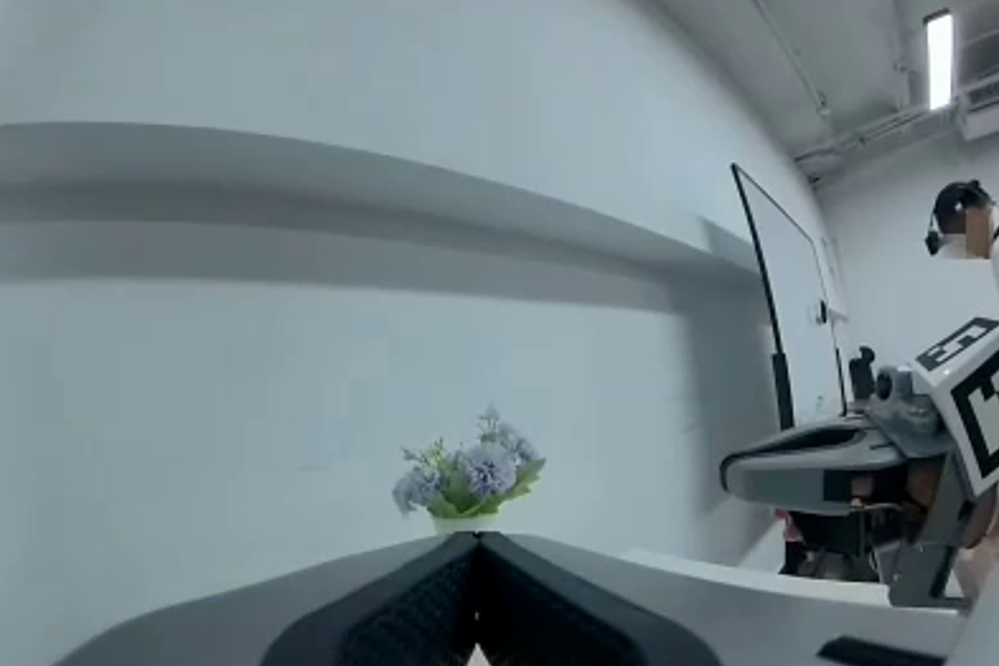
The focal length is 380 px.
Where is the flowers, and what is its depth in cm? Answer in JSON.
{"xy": [471, 474], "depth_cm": 38.4}
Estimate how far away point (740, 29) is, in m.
1.820
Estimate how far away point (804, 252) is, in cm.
143.9
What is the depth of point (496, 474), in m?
0.392
